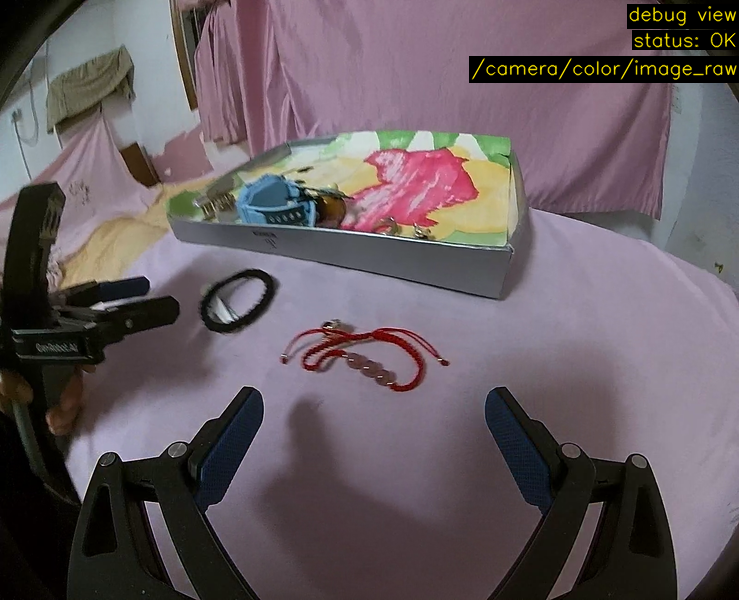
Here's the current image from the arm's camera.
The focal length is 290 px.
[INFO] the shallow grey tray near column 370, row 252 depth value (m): 0.17
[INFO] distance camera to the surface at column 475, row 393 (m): 0.12
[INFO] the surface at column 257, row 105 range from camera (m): 0.80
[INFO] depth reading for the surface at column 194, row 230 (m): 0.23
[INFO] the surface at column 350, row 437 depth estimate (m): 0.12
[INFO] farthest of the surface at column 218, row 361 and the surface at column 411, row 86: surface at column 411, row 86
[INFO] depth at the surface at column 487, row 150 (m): 0.28
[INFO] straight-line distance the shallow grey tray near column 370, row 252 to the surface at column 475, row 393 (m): 0.10
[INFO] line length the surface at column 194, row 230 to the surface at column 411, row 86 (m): 0.83
